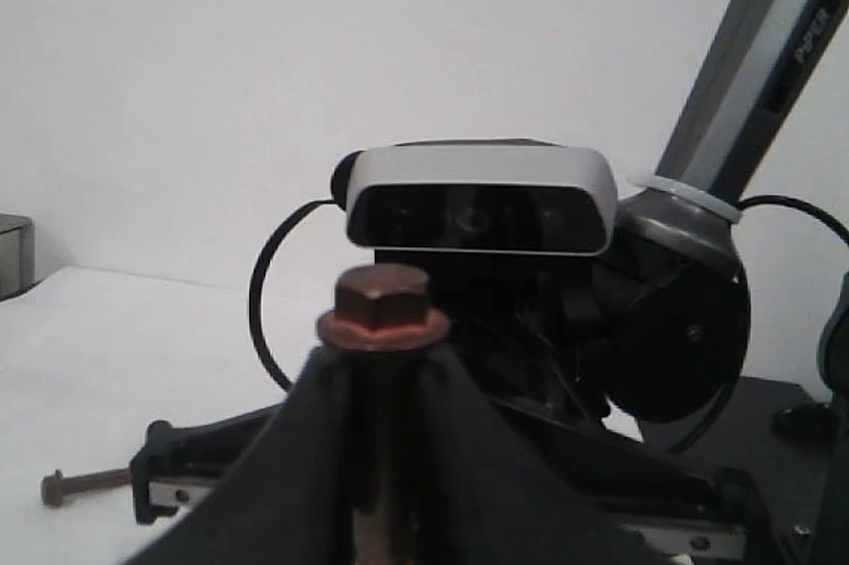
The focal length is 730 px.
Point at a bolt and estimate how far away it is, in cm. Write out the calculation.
Position in the image: (54, 486)
Opposite edges: (40, 488), (119, 486)
Apparent size = √((119 - 40)² + (488 - 486)²) = 79 px
Real size ≈ 4.5 cm
Depth = focal length × real size / apparent size = 730 × 4.5 / 79 = 41.6 cm
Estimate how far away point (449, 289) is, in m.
0.22
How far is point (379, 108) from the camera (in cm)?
75.5
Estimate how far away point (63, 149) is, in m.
0.83
